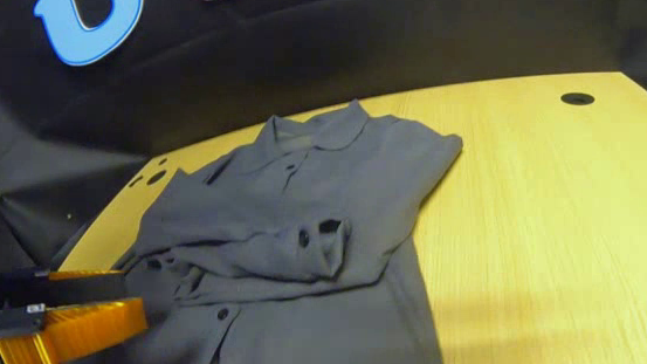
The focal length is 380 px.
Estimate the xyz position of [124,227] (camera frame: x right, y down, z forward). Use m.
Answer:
(-0.383, 0.075, 0.631)

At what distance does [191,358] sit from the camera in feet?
0.971

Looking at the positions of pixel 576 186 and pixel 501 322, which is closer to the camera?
pixel 501 322

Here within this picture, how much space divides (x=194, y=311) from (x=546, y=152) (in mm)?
440

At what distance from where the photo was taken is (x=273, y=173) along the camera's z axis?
1.840 ft

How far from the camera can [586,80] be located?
1.742 ft

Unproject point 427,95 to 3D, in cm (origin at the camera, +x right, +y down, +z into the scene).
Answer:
(17.7, -18.1, 64.3)

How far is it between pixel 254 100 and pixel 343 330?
0.589 meters

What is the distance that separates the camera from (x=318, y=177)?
505 mm

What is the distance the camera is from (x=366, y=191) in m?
0.405

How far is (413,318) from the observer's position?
250 millimetres

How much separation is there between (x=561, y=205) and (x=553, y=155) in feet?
0.347

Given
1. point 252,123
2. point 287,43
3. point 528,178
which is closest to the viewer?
point 528,178

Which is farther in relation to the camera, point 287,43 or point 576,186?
point 287,43

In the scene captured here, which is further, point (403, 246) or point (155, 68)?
point (155, 68)

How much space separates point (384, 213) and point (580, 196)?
197 millimetres

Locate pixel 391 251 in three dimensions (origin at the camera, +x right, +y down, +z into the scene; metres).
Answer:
(0.057, 0.067, 0.312)

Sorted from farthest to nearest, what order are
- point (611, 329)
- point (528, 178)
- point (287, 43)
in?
point (287, 43) → point (528, 178) → point (611, 329)

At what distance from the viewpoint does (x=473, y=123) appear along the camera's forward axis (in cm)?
50.3

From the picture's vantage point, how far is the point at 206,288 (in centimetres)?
36.4

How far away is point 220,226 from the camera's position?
0.373 meters

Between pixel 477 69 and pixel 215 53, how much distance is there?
48.2cm

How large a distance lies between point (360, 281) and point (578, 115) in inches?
16.22
